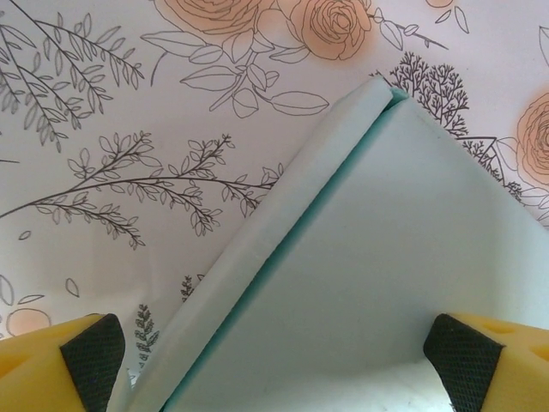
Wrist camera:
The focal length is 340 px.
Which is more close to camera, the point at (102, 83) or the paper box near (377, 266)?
paper box near (377, 266)
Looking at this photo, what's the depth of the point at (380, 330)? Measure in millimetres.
86
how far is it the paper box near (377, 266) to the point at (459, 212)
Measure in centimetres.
2.6
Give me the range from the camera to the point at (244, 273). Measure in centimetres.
7.7
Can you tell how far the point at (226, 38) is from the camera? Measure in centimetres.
10.9
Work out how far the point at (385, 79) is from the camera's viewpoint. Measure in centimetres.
12.1
